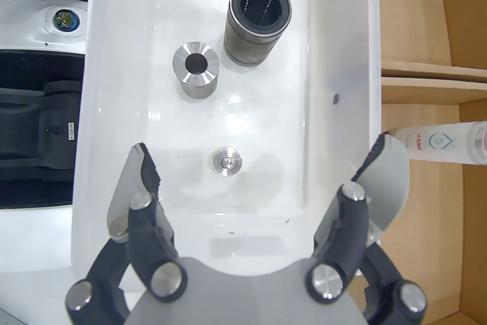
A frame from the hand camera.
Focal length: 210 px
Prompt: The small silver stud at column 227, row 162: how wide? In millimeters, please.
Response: 29

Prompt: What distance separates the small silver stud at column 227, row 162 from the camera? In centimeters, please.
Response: 22.7

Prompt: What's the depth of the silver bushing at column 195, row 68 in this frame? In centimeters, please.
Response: 18.4

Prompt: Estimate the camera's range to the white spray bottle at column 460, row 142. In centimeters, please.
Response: 18.2

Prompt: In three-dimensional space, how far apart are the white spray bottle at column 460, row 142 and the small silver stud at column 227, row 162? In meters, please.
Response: 0.223

